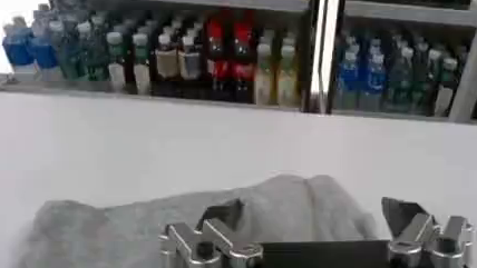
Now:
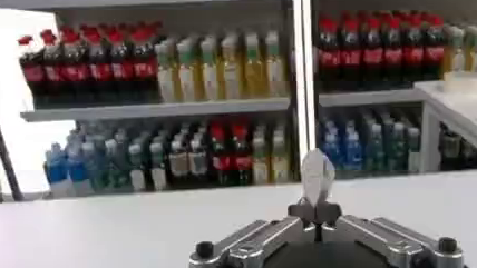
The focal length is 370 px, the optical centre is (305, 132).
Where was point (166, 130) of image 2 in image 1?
[155, 21]
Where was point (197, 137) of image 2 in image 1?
[191, 33]
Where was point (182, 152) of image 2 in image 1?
[171, 50]
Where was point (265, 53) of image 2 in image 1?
out of view
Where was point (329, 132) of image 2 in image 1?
[349, 50]
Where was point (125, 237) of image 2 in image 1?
[13, 176]
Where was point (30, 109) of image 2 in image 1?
out of view
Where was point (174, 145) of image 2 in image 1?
[162, 39]
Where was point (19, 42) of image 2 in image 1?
out of view
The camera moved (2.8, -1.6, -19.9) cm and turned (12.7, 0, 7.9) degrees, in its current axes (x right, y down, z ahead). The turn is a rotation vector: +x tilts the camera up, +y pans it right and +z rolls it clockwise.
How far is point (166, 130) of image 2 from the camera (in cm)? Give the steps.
In image 1: (155, 21)
Lens distortion: small
With the camera's turn undone = (155, 21) rotated by (-12.7, 0, -7.9) degrees = (152, 126)
Parallax in x = 152 - 166 = -14 px
Pixels from centre = 152 - 305 = -153 px
Depth = (focal length * move right - pixels from centre * move ahead) / parallax = (370 * 2.8 - (-153) * (-19.9)) / (-14) = (1036 - 3044.7) / (-14) = -2008.7 / (-14) = 143.5 cm
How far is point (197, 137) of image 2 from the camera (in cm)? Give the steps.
In image 1: (191, 33)
Lens distortion: small
With the camera's turn undone = (191, 33) rotated by (-12.7, 0, -7.9) degrees = (188, 133)
Parallax in x = 188 - 197 = -9 px, too small to triangulate
Estimated depth ≈ 133.7 cm
